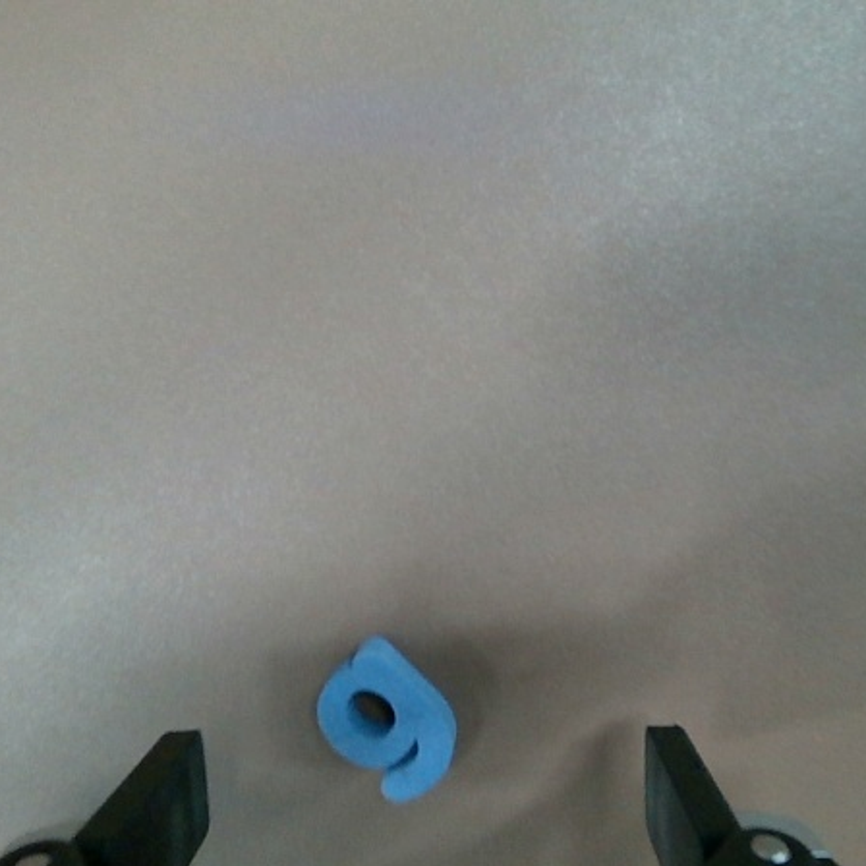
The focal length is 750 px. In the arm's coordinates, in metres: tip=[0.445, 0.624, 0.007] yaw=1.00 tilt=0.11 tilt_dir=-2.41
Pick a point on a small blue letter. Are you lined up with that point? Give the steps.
Small blue letter: pixel (387, 718)
Where the gripper would land: (426, 739)
Gap right in the image: about -0.011 m
Gap up in the image: about 0.002 m
Image right, in the arm's axes = (cos(yaw), sin(yaw)) = (cos(1.00), sin(1.00)) = (0.540, 0.841)
Image up, in the arm's axes = (-sin(yaw), cos(yaw)) = (-0.841, 0.540)
Move = gap right * image right + gap up * image up = -0.011 * (0.540, 0.841) + 0.002 * (-0.841, 0.540) = (-0.008, -0.008) m
Target = tip + move = (0.445, 0.624) + (-0.008, -0.008) = (0.437, 0.616) m
Length of the move = sqrt((-0.008)^2 + (-0.008)^2) = 0.011 m
Lined up (within 0.02 m)? 0.011 < 0.02, so yes
